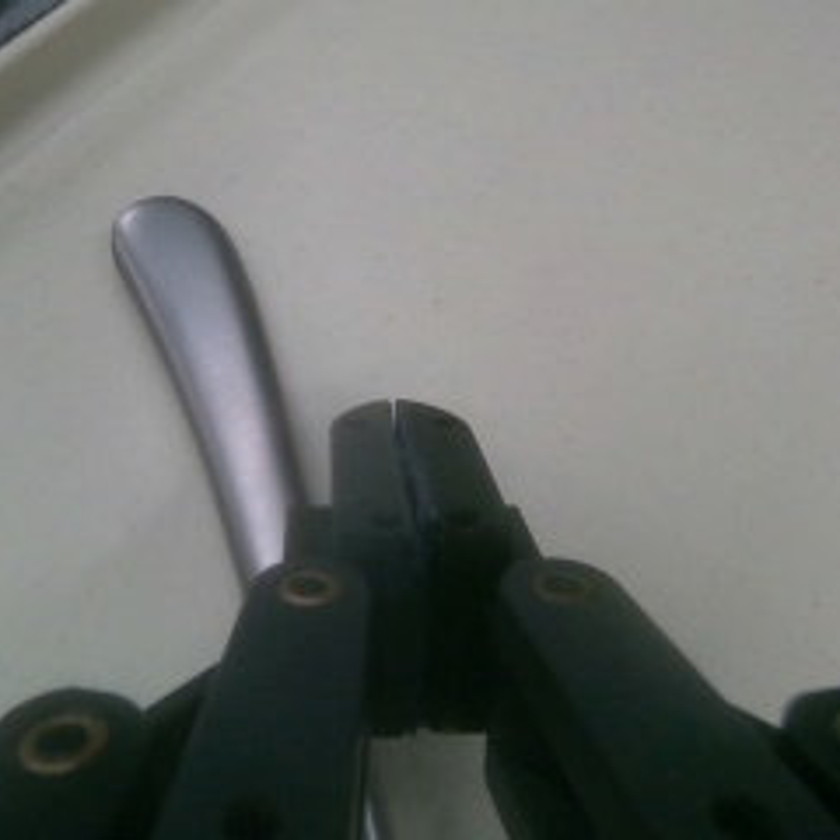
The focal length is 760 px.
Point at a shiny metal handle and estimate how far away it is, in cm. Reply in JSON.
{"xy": [176, 257], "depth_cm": 12.1}
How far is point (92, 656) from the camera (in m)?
0.103
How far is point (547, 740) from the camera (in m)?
0.060
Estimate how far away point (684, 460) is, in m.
0.122
